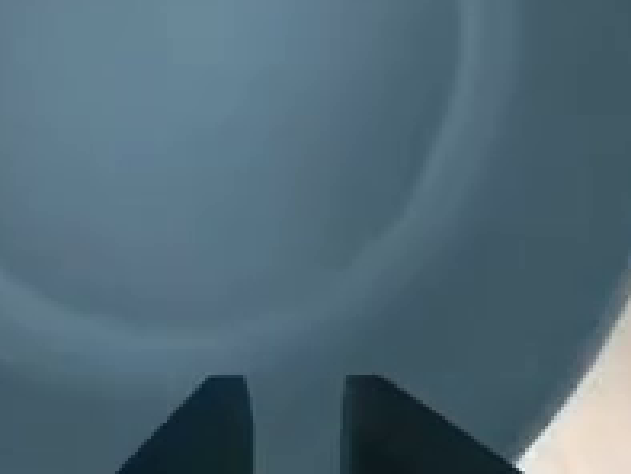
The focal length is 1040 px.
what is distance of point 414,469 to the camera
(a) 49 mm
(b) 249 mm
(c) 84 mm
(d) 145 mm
(c) 84 mm
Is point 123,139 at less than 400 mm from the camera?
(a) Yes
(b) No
(a) Yes
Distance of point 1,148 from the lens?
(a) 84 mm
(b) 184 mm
(b) 184 mm
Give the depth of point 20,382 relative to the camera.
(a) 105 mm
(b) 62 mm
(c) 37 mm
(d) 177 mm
(d) 177 mm
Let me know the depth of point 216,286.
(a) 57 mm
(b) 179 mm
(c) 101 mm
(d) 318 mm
(b) 179 mm
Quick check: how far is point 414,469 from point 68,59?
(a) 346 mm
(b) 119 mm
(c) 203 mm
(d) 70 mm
(b) 119 mm
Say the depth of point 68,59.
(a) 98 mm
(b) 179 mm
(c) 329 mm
(b) 179 mm
